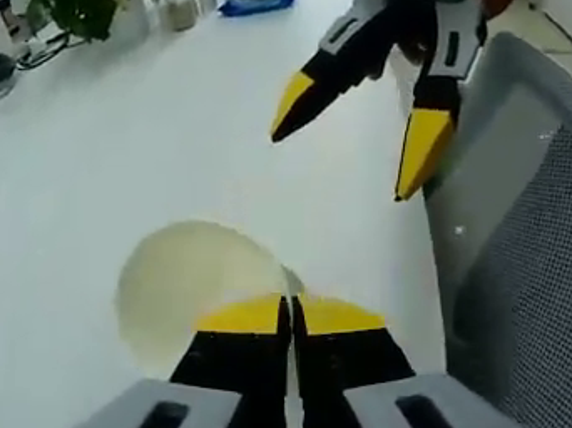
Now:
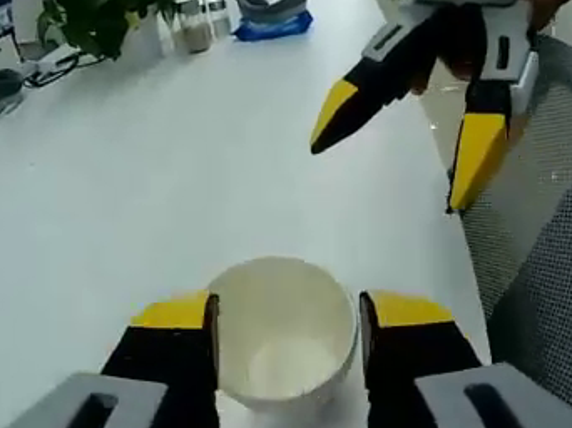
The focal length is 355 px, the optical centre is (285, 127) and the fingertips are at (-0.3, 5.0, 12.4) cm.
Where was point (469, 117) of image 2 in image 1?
[416, 113]
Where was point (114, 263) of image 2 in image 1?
[109, 249]
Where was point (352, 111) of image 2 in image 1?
[308, 101]
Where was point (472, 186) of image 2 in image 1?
[417, 177]
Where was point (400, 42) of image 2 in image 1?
[353, 35]
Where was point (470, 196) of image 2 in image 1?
[416, 186]
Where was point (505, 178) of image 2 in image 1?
[469, 160]
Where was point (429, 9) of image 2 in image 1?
[382, 2]
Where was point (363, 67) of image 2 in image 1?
[319, 60]
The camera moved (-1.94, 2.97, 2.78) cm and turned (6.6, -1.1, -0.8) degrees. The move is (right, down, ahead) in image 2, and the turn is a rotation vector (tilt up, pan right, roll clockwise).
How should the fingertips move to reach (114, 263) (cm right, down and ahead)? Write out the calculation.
Match in image 1: (109, 249)
Lens distortion: too large to triangulate
Estimated depth ≈ 31.0 cm
Right of the camera ≈ -17.3 cm
Down from the camera ≈ 13.8 cm
Offset = (right, down, depth) - fingertips = (-17.3, 13.8, 31.0) - (-0.3, 5.0, 12.4) = (-17.0, 8.8, 18.6) cm
Between the fingers? no
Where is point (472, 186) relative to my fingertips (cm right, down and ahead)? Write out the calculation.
Match in image 1: (417, 177)
Lens distortion: too large to triangulate
Estimated depth ≈ 14.5 cm
Right of the camera ≈ 8.6 cm
Down from the camera ≈ 2.7 cm
Offset = (right, down, depth) - fingertips = (8.6, 2.7, 14.5) - (-0.3, 5.0, 12.4) = (8.9, -2.3, 2.1) cm
Between the fingers? no
